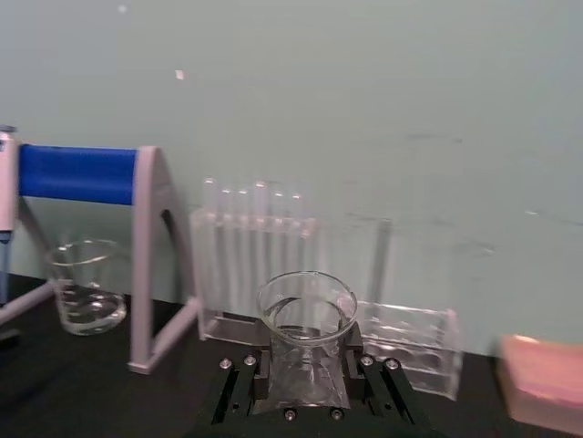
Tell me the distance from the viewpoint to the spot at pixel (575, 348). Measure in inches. 16.3 in
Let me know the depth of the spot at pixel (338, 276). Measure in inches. 19.9 in
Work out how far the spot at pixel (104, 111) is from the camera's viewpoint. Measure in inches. 20.8 in
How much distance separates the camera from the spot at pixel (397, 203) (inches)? 17.7 in
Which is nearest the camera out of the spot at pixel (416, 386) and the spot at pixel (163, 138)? The spot at pixel (416, 386)
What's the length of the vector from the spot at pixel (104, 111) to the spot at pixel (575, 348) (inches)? 27.2 in
